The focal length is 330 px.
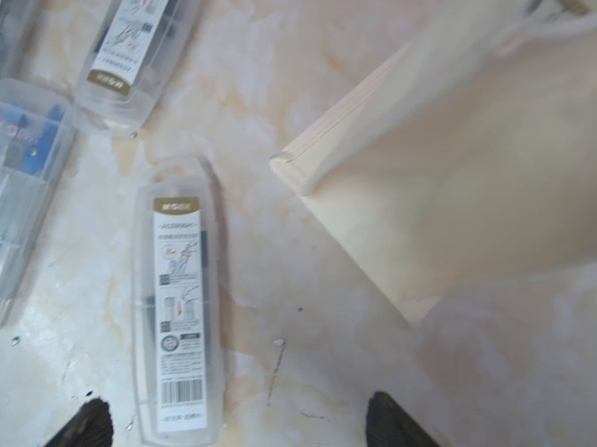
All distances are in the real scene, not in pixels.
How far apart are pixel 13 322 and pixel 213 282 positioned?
0.367 feet

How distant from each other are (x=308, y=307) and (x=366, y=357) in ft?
0.147

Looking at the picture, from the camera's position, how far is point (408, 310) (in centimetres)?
21.9

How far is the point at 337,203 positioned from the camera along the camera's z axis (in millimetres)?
208

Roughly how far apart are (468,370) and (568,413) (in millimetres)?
69

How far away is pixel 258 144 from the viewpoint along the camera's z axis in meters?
0.209

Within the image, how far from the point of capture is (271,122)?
0.702 ft

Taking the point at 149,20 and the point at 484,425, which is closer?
the point at 149,20

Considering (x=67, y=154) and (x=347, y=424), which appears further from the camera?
(x=347, y=424)

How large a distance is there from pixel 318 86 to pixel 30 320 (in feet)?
0.720

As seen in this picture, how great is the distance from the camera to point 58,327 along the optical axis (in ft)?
0.529

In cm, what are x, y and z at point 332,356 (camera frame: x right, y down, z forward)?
(1.9, 7.4, 20.1)

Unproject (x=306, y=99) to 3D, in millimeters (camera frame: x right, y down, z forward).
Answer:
(3, -76, 223)

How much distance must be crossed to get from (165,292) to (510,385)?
0.218 m

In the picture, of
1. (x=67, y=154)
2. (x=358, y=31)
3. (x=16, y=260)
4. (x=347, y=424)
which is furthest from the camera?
(x=358, y=31)

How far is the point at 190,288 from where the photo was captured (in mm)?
168

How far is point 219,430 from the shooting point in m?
0.166

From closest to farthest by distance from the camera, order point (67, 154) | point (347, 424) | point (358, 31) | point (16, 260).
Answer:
1. point (16, 260)
2. point (67, 154)
3. point (347, 424)
4. point (358, 31)

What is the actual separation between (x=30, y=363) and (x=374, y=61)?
10.84 inches

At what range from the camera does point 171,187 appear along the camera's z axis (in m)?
0.174

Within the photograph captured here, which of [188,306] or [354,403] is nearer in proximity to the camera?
[188,306]

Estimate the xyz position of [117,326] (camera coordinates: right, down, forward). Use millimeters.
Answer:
(-102, 54, 170)

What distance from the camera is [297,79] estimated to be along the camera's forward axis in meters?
0.224
